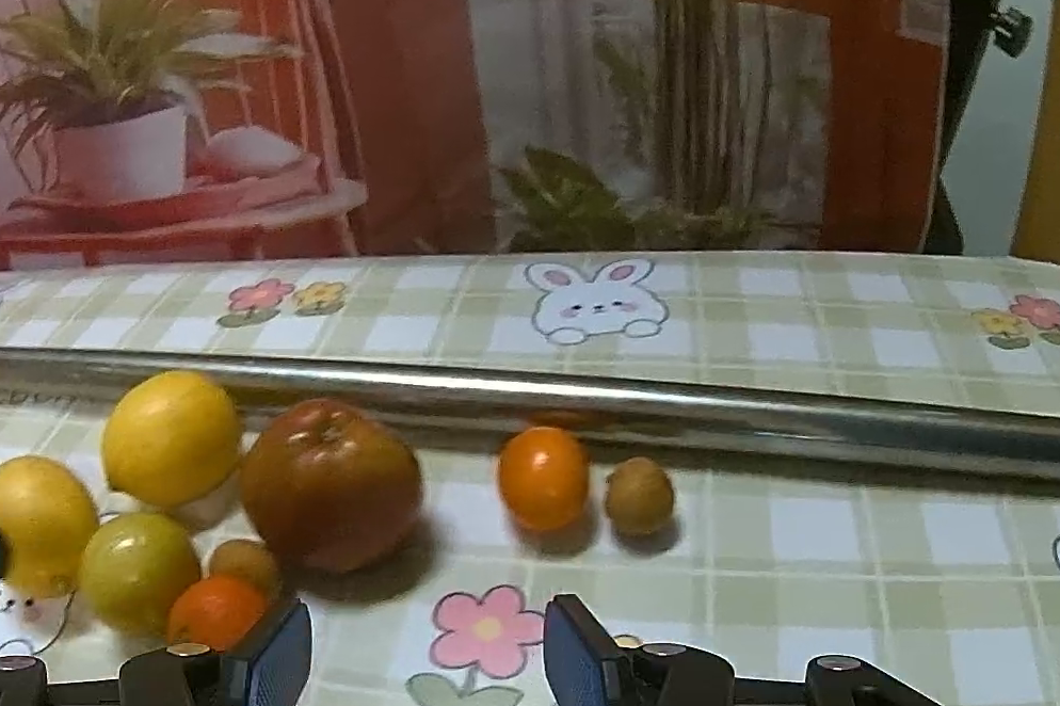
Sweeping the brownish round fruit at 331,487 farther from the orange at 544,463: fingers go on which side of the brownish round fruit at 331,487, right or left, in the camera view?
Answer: Right
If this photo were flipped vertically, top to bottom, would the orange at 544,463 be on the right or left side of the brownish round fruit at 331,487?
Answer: Right
